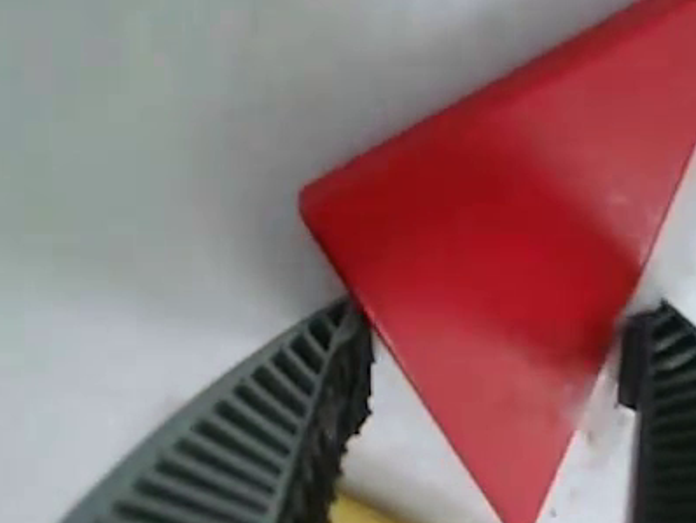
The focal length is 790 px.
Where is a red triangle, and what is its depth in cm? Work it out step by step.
Pixel: (492, 235)
Endpoints: (396, 138), (651, 248)
Apparent size = √((651 - 396)² + (248 - 138)²) = 278 px
Physical size ≈ 4.2 cm
Distance = focal length × physical size / apparent size = 790 × 4.2 / 278 = 11.9 cm
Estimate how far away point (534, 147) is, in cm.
11.0
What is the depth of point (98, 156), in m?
0.11
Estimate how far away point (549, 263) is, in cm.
11.7
